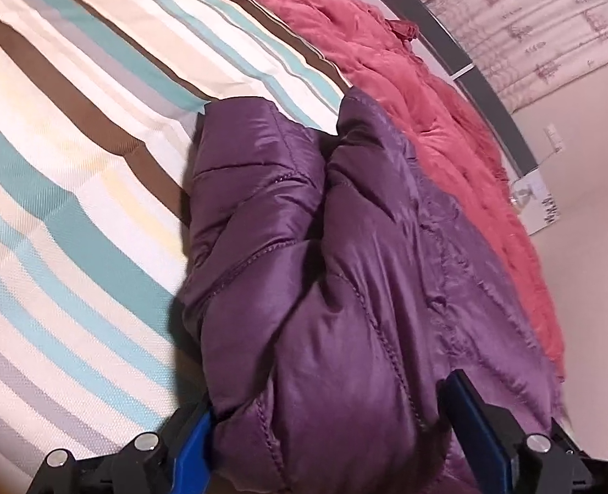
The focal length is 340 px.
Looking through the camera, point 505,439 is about 6.0 centimeters away.
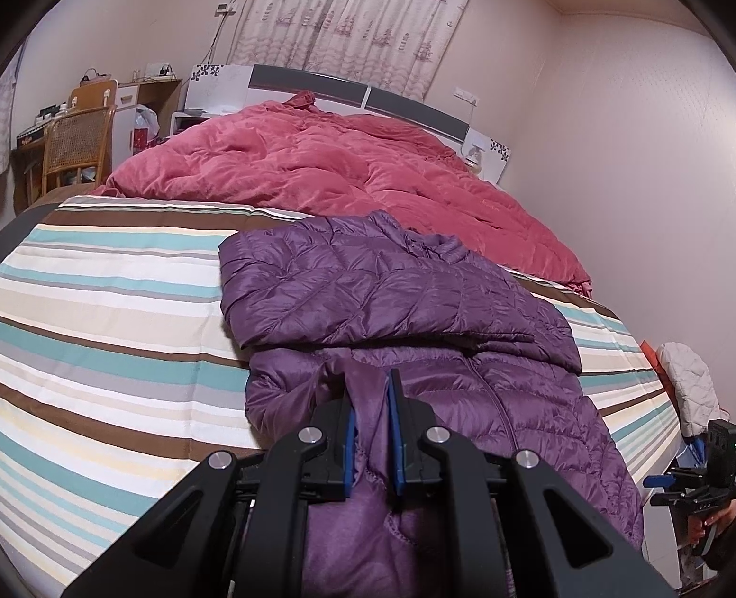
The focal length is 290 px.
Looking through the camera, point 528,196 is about 214.5 centimeters away.
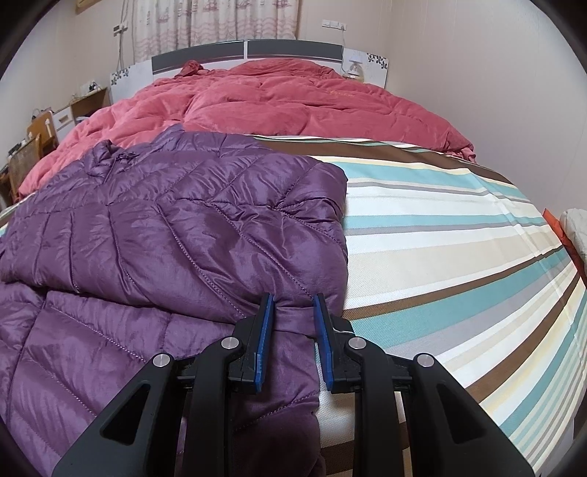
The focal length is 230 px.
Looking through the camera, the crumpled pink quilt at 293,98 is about 59.0 centimeters away.
